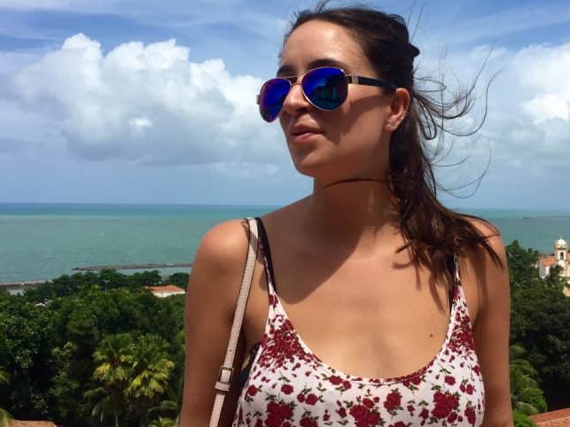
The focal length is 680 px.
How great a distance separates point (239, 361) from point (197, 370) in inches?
3.8

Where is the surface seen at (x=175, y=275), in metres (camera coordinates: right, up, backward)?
(-8.98, -5.14, -58.23)

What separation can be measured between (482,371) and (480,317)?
0.47ft

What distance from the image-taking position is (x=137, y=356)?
21.2m

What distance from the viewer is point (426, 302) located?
1.64 m

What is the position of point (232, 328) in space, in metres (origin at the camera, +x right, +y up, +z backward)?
(-0.12, -0.26, -1.57)

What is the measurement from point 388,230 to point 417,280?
0.16 m

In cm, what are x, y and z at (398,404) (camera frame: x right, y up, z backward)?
(24, -40, -146)

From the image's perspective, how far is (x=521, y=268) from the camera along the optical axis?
1499 inches

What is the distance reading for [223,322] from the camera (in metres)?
1.59

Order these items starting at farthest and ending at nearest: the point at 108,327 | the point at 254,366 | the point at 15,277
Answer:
the point at 15,277, the point at 108,327, the point at 254,366

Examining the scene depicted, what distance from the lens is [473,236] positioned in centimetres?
172

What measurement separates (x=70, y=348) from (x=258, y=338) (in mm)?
25473

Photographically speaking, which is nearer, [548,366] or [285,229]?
[285,229]

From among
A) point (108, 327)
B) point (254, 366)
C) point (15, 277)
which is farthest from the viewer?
point (15, 277)

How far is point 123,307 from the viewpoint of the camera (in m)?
27.1

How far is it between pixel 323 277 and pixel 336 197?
8.2 inches

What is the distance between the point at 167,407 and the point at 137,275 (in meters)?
31.4

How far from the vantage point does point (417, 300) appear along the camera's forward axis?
1.64 m

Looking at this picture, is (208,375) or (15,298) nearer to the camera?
(208,375)

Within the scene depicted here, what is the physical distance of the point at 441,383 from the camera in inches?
58.6

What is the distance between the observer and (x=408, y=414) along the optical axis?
1.46 m

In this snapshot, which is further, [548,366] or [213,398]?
[548,366]
